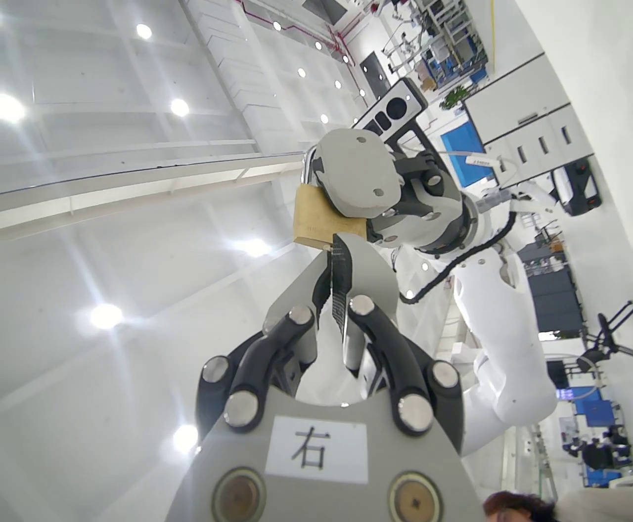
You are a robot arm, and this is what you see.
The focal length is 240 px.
- nearer to lens (pixel x=99, y=108 / pixel x=148, y=447): pixel x=148, y=447
- which nearer pixel x=189, y=219 or pixel x=112, y=239: pixel x=112, y=239
- pixel x=161, y=254 camera distance: 2.61 m
- spatial distance pixel x=161, y=254 to pixel x=505, y=110: 3.35 m
- foreground pick, pixel x=505, y=110 vs pixel x=413, y=388: pixel x=413, y=388
